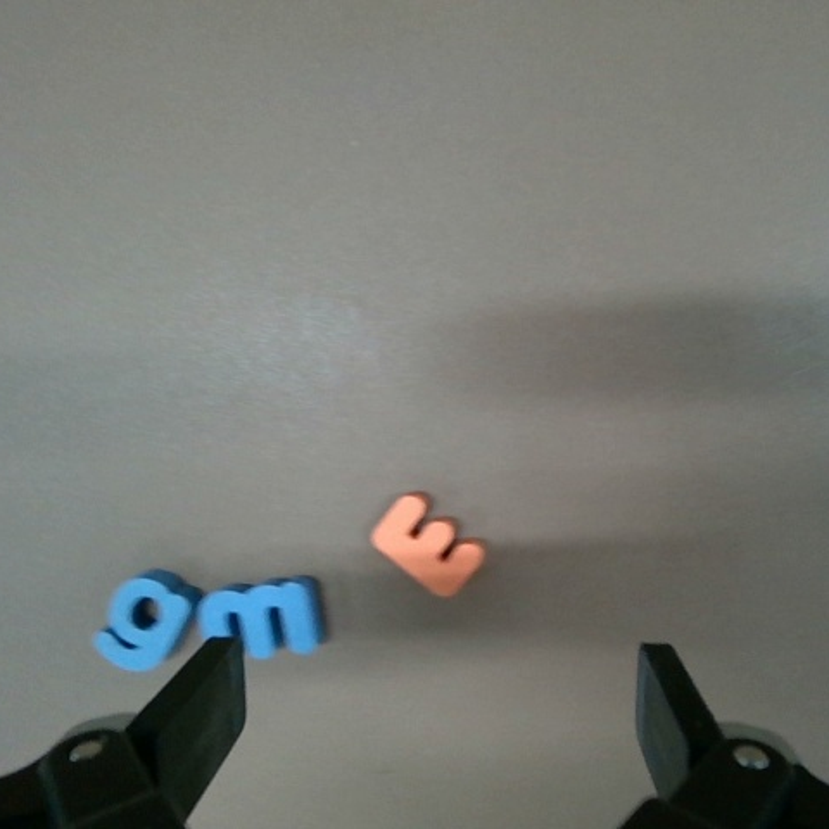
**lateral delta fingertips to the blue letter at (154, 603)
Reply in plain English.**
The left-right offset of the blue letter at (154, 603) with respect to the end effector is 100 millimetres left.

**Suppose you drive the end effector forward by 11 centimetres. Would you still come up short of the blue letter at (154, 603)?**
no

